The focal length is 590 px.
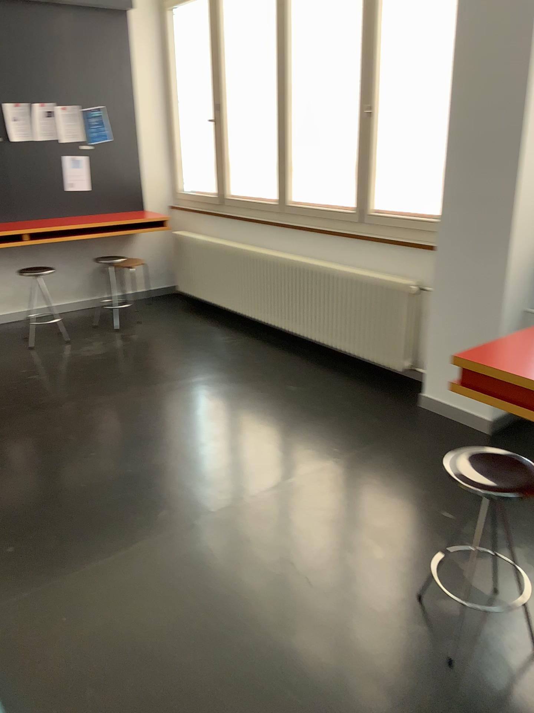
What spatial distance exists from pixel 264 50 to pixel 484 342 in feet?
10.3

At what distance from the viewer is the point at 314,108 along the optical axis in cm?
443

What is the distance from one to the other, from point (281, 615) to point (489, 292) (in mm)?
1914

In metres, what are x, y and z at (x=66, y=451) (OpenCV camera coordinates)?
(-1.05, 0.54, 3.14)

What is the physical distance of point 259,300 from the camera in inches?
197

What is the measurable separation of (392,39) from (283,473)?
275 centimetres

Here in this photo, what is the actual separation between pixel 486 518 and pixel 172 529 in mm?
1340

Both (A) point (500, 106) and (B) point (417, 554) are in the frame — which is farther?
(A) point (500, 106)

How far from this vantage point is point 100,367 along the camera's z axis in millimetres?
4305

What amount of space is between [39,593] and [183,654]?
0.62 metres

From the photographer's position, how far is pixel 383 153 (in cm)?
392

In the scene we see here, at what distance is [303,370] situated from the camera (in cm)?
422

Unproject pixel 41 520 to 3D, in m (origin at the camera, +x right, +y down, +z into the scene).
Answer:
(-0.97, 0.74, 2.56)

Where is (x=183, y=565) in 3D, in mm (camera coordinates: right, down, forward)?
(-318, 835, 2289)

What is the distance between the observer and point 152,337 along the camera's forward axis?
16.3 feet

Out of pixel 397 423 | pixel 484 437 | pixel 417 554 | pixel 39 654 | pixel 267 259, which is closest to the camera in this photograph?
pixel 39 654

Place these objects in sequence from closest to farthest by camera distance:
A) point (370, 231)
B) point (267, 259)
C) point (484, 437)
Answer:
point (484, 437) → point (370, 231) → point (267, 259)

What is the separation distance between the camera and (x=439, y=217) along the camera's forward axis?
319cm

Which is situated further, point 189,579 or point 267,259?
point 267,259

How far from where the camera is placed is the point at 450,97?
2971 mm

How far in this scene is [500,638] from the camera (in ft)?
6.36

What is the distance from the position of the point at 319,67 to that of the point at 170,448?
294cm
